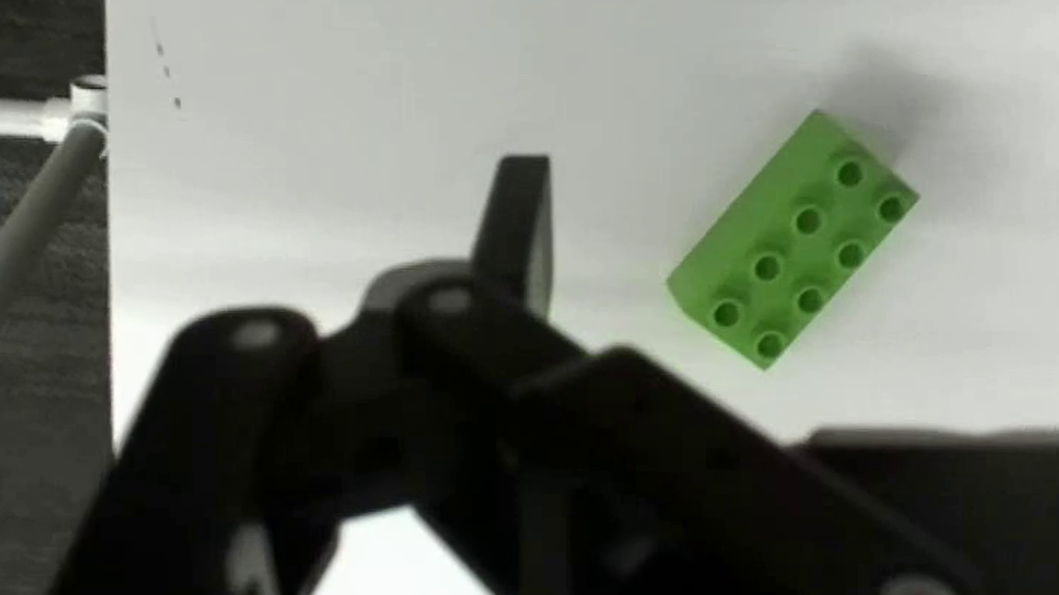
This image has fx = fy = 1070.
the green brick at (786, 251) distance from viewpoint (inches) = 11
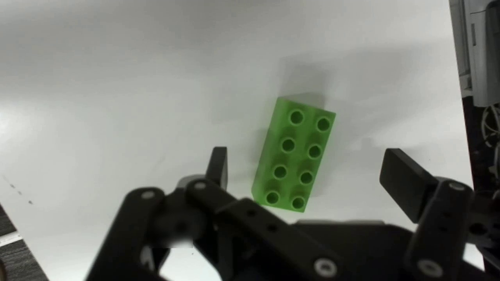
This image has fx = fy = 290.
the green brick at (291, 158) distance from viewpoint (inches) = 7
